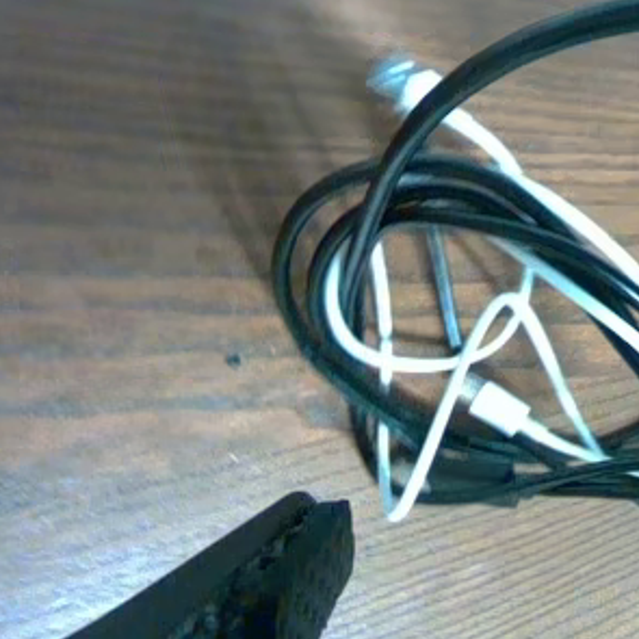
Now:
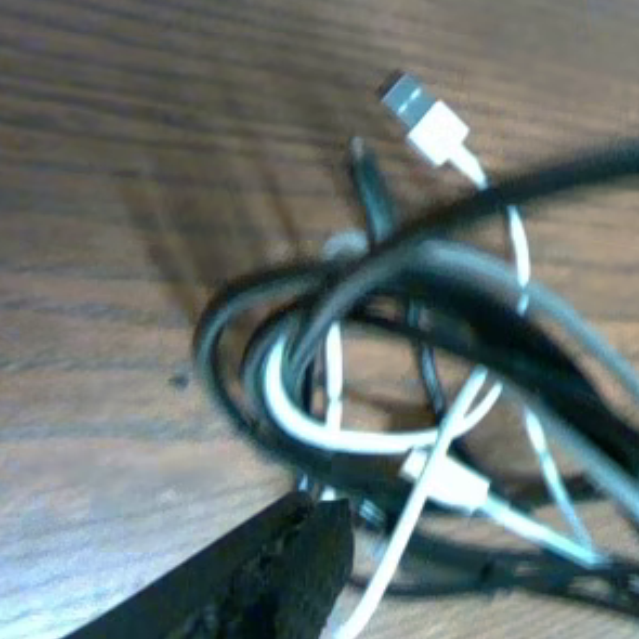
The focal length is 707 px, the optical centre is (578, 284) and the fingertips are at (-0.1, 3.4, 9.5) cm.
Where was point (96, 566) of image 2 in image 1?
[178, 517]
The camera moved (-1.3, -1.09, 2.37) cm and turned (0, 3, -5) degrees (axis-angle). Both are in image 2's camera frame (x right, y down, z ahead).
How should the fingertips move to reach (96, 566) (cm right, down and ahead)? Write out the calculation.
In image 1: (178, 517)
Lens distortion: small
Corrected for the turn = (178, 517) rotated by (0, -3, 5) degrees = (108, 486)
Parallax in y = 486 - 566 = -80 px
Pixels from centre = 486 - 284 = 202 px
Depth = (focal length * move down - pixels from centre * move ahead) / parallax = (707 * (-1.09) - 202 * 2.37) / (-80) = (-770.63 - 478.74) / (-80) = -1249.37 / (-80) = 15.6 cm
Right of the camera ≈ -10.8 cm
Down from the camera ≈ 6.3 cm
From the fingertips = (right, down, depth) - fingertips = (-10.8, 6.3, 15.6) - (-0.1, 3.4, 9.5) = (-10.7, 2.9, 6.1) cm
Would the fingertips close on that exact spot? no
